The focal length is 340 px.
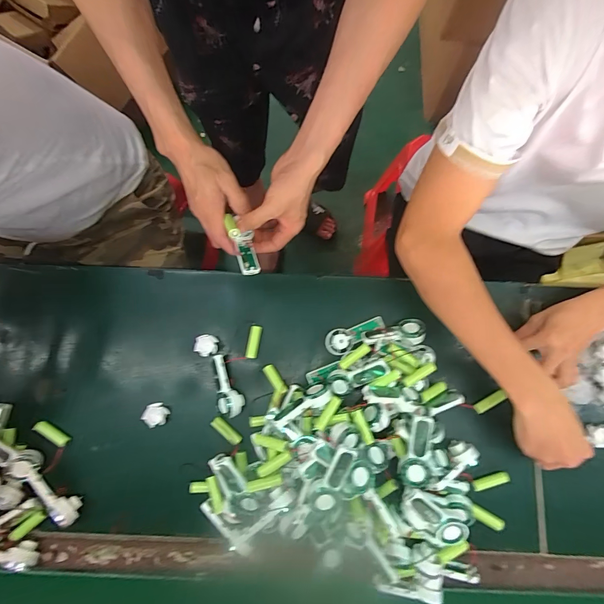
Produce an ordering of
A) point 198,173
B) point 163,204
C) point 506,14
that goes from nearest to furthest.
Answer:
point 506,14 < point 198,173 < point 163,204

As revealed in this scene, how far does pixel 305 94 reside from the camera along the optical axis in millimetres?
638

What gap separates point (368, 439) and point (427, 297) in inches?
8.22

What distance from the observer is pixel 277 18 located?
53.4cm

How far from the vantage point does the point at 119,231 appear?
0.71 meters

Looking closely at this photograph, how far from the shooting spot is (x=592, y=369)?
1.759 feet

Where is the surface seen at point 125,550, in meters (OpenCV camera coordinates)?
(-0.254, 0.359, 0.503)

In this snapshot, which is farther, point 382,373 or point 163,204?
point 163,204

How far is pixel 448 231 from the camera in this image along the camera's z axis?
432 millimetres

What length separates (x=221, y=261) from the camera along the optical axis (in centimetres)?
125.4

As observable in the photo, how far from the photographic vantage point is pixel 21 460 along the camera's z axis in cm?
50.1

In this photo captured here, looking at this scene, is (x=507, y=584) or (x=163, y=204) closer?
(x=507, y=584)

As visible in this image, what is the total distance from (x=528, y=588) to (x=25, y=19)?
2.04 meters

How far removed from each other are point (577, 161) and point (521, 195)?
0.417 ft

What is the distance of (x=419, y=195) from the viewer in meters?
0.44

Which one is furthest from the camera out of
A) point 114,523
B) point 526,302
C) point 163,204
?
point 163,204

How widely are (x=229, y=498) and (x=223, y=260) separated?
0.90 meters

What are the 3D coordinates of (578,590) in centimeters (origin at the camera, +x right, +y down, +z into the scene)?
(40.6, 42.2, 50.5)

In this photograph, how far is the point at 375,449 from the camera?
476 millimetres

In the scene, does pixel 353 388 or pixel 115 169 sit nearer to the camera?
pixel 353 388

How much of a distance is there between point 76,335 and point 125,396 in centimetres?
12.6

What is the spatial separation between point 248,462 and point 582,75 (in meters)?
0.62

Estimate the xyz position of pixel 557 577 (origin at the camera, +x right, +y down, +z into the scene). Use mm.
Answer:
(373, 401, 502)
